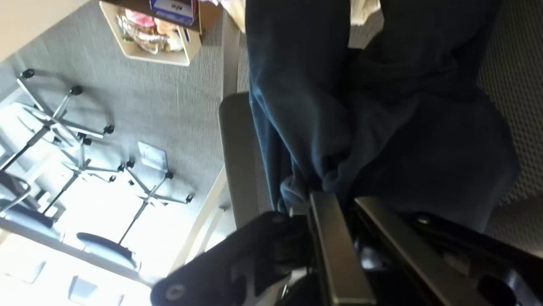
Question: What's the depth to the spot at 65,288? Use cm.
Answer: Somewhere near 278.3cm.

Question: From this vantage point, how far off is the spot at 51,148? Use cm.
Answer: Its depth is about 298.2cm.

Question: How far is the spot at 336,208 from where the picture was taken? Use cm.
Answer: Roughly 12.4cm from the viewpoint.

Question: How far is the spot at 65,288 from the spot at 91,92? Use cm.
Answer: Roughly 179.1cm in a straight line.

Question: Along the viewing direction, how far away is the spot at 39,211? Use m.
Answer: The camera is 2.495m from the spot at 39,211.

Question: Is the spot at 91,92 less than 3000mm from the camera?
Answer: Yep

